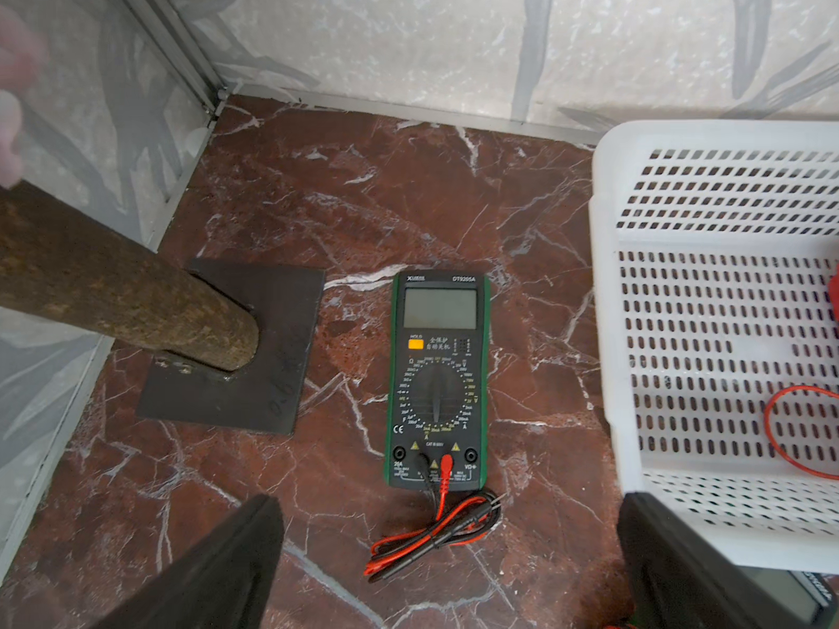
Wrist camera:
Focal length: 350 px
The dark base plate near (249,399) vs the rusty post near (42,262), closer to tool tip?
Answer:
rusty post
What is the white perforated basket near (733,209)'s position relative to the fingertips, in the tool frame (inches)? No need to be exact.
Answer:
right by 10, up by 1, forward by 10
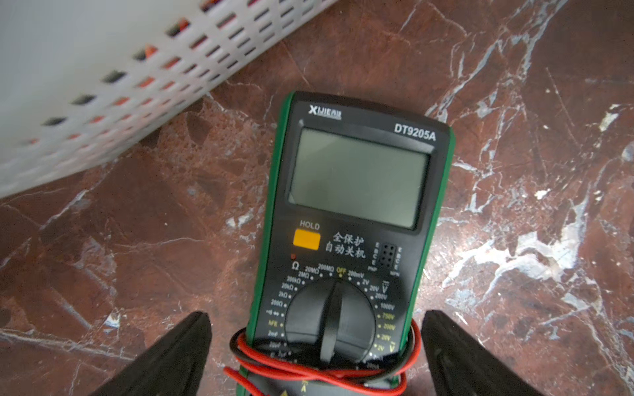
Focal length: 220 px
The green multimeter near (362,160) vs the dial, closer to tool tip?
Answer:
dial
